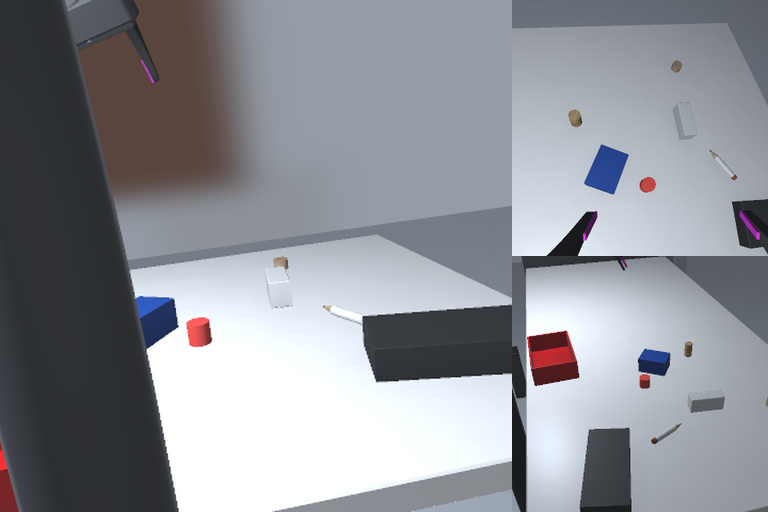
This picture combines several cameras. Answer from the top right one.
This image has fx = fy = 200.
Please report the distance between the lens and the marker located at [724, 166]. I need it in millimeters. ~508 millimeters
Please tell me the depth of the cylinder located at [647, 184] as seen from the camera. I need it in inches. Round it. ~17 inches
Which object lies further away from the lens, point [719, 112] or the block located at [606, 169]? point [719, 112]
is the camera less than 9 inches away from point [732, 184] no
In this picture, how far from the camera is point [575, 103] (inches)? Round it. ~20 inches
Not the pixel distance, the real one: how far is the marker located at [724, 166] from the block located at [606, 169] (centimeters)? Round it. ~29 centimeters
